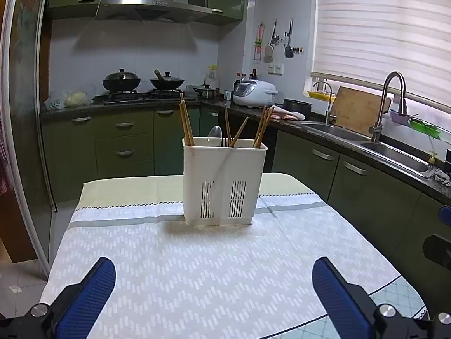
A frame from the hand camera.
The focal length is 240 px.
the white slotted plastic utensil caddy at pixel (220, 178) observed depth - 41 centimetres.
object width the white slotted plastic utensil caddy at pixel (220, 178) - 14 centimetres.
